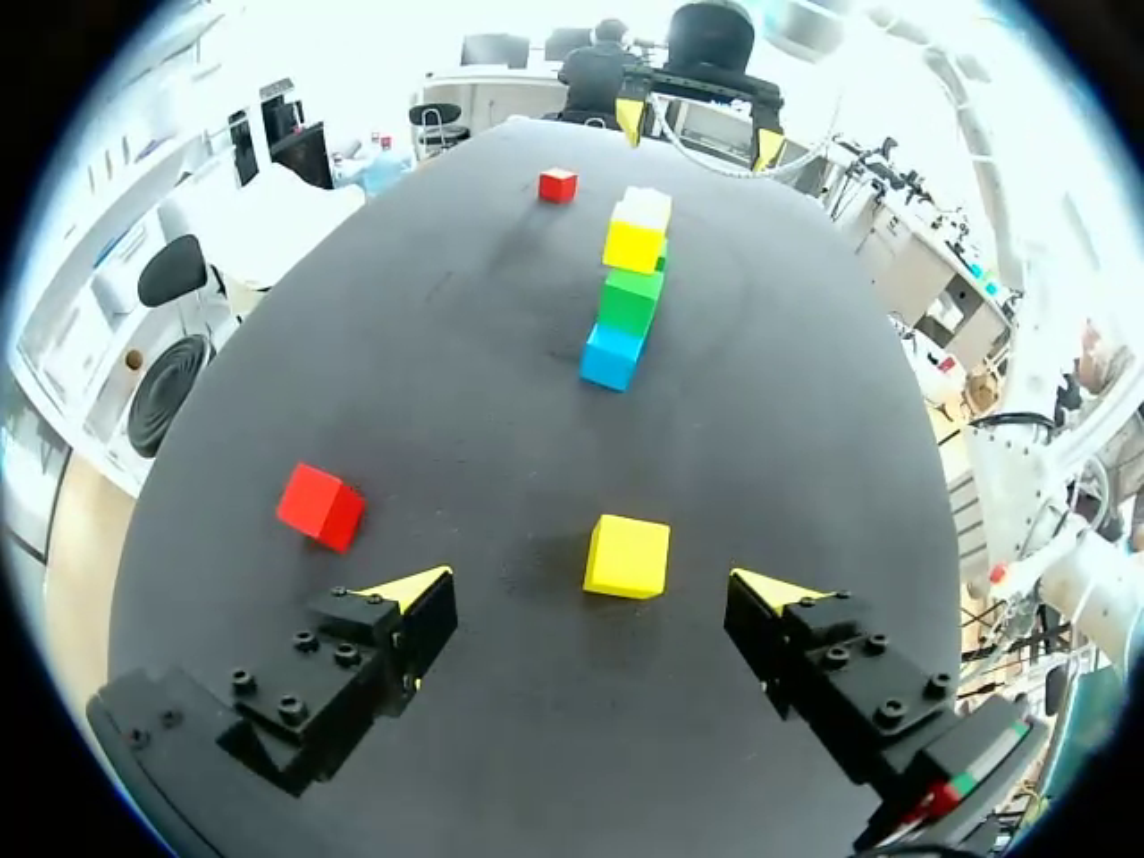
Q: right or left: where does the red cube at column 319, row 504 have to go to get to the yellow cube at column 630, row 549?
A: Right.
Q: Does moving the red cube at column 319, row 504 to where the blue cube at column 610, row 358 is mean moving it farther from the camera or closer to the camera?
A: Farther.
Q: In terms of the image's left and right, which way does the red cube at column 319, row 504 go to reach the green cube at column 630, row 299?
A: Right.
